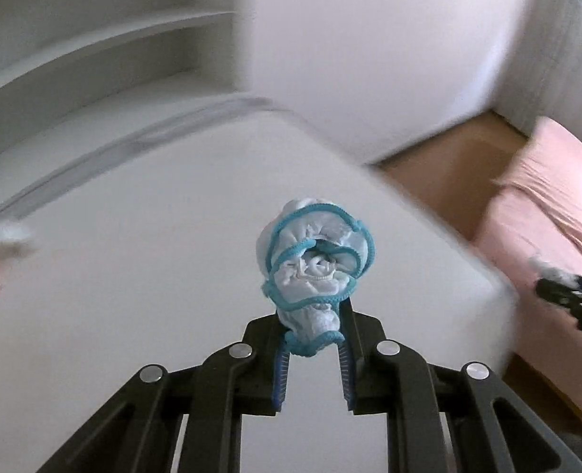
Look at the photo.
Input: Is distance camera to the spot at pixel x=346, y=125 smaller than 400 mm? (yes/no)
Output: no
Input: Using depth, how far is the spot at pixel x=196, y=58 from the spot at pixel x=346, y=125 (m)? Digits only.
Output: 0.645
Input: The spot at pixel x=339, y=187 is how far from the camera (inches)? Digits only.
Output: 10.8
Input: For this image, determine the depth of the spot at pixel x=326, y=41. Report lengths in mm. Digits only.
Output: 625
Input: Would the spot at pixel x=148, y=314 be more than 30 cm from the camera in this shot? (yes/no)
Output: no
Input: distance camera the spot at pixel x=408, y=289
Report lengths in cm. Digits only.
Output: 21.1
